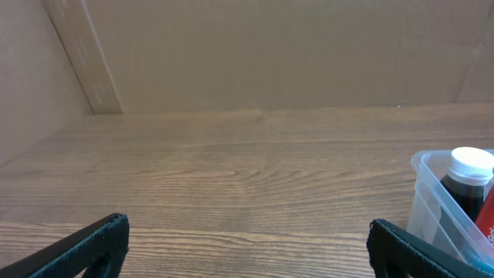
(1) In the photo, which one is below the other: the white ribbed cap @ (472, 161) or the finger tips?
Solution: The finger tips.
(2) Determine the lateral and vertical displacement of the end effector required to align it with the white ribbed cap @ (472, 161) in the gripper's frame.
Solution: 7.2 inches to the right / 1.3 inches down.
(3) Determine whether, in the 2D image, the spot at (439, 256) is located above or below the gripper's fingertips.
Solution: Below.
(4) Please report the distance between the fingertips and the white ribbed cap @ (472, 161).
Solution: ~8.4 inches.
